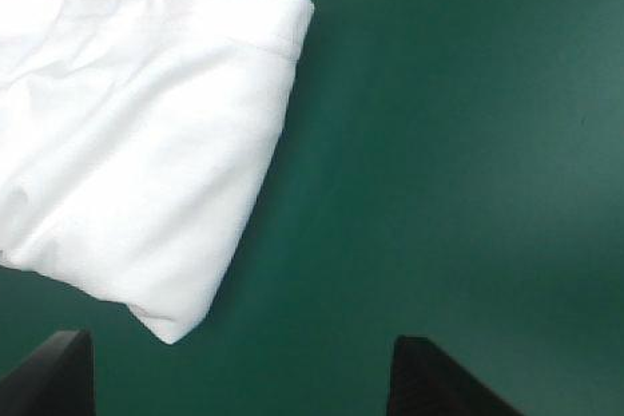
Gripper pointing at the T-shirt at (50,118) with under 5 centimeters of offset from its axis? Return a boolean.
False
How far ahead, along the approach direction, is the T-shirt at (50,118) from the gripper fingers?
The T-shirt at (50,118): 6.5 inches.
